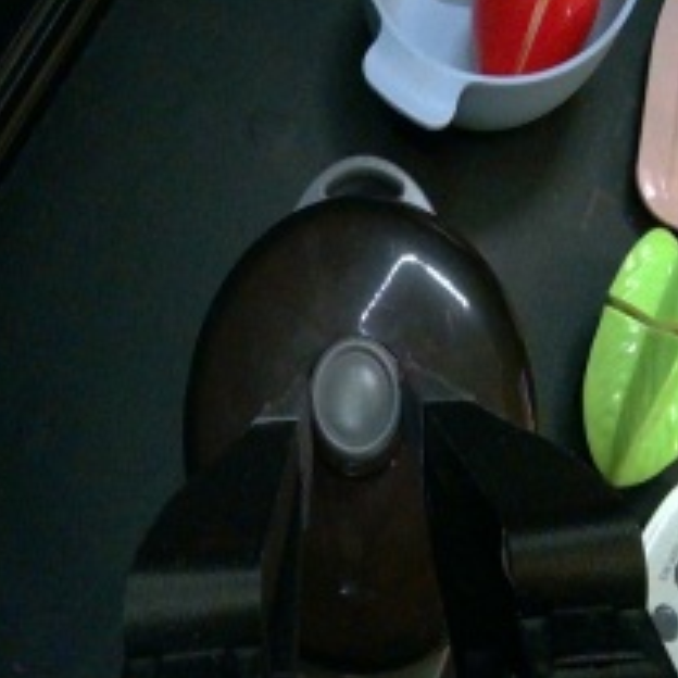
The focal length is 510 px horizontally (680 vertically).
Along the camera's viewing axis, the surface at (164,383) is 277 mm out.
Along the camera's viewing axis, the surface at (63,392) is 282 mm out.
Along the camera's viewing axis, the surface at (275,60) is 301 mm out.
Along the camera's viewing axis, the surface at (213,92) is 303 mm out.
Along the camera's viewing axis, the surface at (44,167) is 308 mm out.
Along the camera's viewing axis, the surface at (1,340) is 291 mm out.
